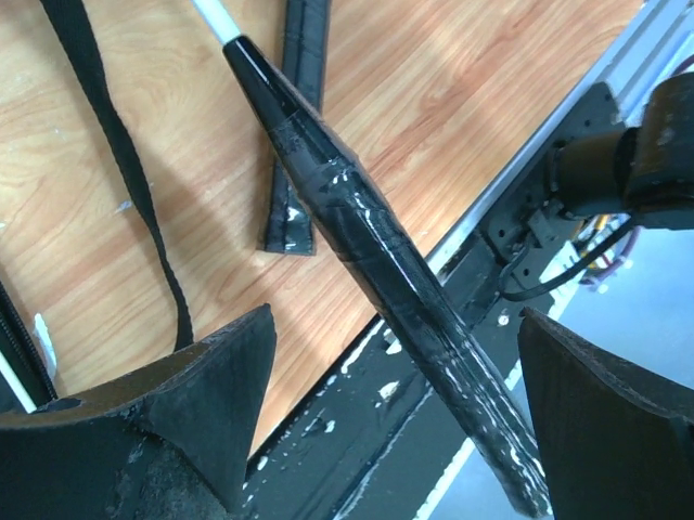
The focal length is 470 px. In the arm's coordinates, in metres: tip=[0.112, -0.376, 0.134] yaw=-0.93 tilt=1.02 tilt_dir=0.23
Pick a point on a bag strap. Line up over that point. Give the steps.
Bag strap: at (75, 29)
Spot straight below the gripper: (383, 317)
Gap right in the picture ≈ -0.091 m
Gap up in the picture ≈ 0.119 m
Picture right, in the arm's axes = (cos(yaw), sin(yaw)) = (cos(-0.93), sin(-0.93)) = (0.598, -0.802)
Picture up, in the arm's axes = (-sin(yaw), cos(yaw)) = (0.802, 0.598)
Move = gap right · picture right + gap up · picture up = -0.091 · (0.598, -0.802) + 0.119 · (0.802, 0.598) = (0.041, 0.144) m
Goal = tip + move = (0.112, -0.376) + (0.041, 0.144) = (0.153, -0.232) m
Length of the move = √(0.041² + 0.144²) = 0.150 m
Lined up to begin with (within 0.02 m)? 0.150 ≥ 0.02, so no
